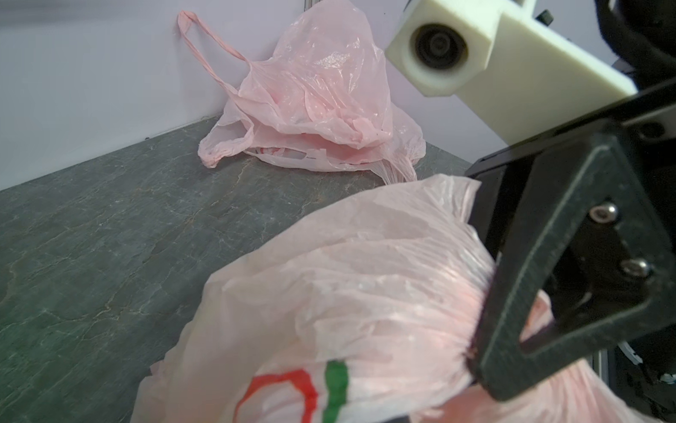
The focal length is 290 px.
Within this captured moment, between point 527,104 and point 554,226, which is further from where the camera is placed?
point 527,104

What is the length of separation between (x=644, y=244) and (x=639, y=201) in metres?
0.011

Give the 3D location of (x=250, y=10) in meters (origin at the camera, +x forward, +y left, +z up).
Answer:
(0.594, 0.177, 0.385)

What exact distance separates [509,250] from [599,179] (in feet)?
0.096

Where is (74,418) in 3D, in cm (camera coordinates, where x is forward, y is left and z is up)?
(24.8, 20.8, -15.3)

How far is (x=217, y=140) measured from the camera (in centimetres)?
45.2

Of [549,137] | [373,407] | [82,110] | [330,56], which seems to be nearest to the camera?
[373,407]

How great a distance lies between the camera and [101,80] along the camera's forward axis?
460 mm

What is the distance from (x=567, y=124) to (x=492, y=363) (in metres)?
0.080

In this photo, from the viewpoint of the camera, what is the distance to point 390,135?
50.1cm

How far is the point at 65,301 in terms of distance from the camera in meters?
0.312

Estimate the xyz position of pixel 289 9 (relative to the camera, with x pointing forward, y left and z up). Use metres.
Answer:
(0.666, 0.110, 0.438)

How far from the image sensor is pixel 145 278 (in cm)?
33.8

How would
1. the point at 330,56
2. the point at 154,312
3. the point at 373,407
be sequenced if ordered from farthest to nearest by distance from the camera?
the point at 330,56 → the point at 154,312 → the point at 373,407

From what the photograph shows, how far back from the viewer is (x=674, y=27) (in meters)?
0.091

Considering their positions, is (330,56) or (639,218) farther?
(330,56)

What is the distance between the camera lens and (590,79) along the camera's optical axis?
82 mm

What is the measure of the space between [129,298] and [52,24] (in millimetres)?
355

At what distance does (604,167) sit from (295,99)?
1.669 ft

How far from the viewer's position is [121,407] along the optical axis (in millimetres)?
255

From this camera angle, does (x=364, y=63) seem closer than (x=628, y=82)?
No

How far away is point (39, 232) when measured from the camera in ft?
1.203

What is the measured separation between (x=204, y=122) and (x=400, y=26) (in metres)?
0.570
